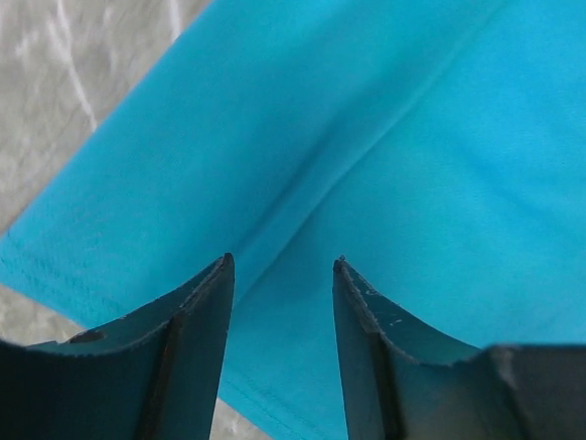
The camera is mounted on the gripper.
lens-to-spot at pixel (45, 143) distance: 6.5 inches
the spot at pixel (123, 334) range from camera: 3.0 inches
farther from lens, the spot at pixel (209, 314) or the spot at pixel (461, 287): The spot at pixel (461, 287)
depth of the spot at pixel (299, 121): 6.8 inches
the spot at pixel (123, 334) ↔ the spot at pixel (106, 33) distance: 5.3 inches
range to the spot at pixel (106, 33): 6.3 inches
